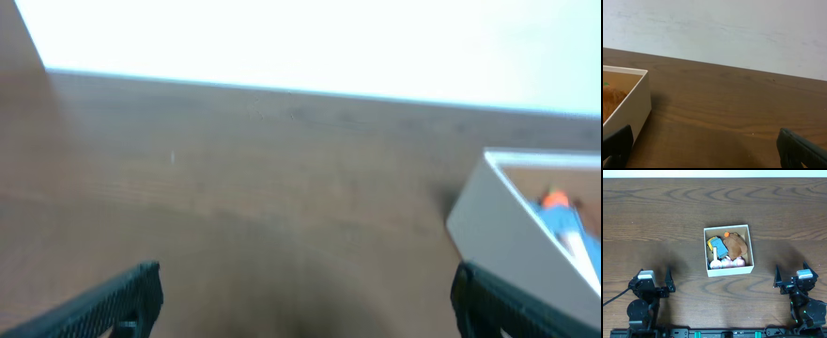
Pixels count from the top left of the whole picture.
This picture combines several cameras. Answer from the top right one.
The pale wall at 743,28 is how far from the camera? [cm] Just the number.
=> 52.5
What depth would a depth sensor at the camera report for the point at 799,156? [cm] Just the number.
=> 7.7
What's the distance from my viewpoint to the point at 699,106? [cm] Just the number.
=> 37.6
